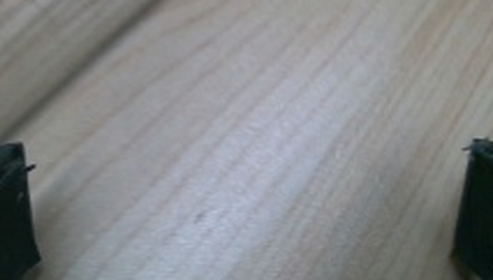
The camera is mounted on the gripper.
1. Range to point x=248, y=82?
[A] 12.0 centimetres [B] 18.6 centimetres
A
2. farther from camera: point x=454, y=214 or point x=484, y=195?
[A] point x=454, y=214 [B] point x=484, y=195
A
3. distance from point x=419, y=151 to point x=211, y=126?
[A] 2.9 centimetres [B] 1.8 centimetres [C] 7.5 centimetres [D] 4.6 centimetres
D
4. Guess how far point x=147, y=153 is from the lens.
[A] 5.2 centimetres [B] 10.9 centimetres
B
